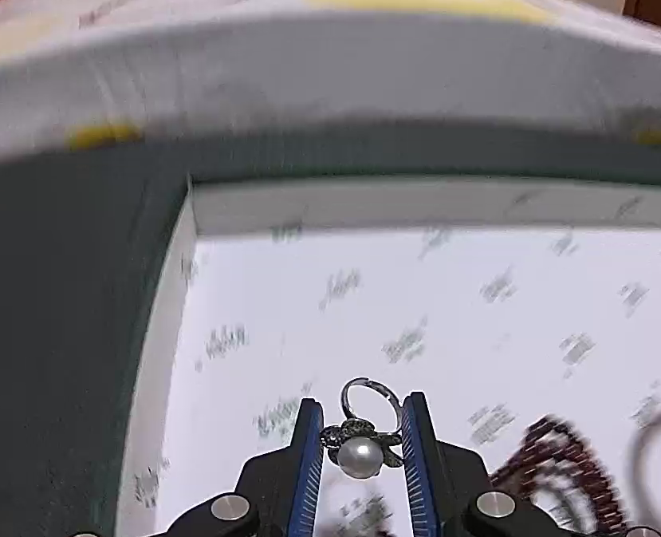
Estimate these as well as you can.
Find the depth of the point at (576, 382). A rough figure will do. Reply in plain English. The camera sees the point at (576, 382) at a depth of 18 cm.
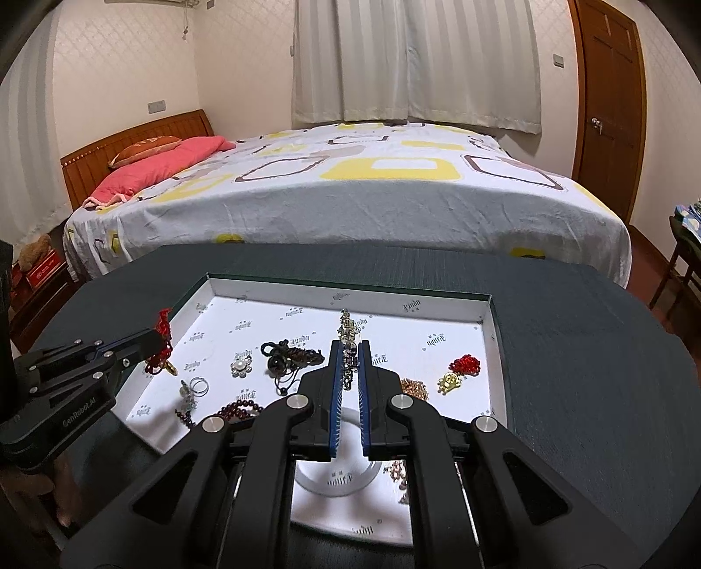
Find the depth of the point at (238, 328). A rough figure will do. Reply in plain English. The camera sees the point at (238, 328) at a depth of 28 cm.
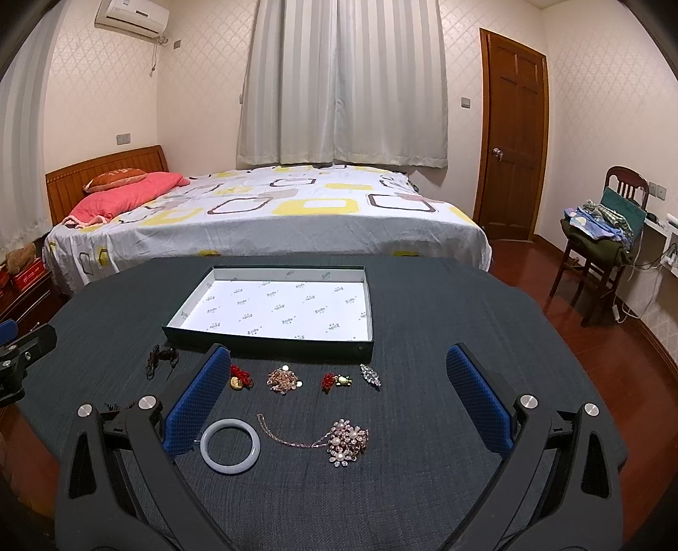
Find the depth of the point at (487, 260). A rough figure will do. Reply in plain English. The camera sees the point at (487, 260) at a depth of 71 cm.
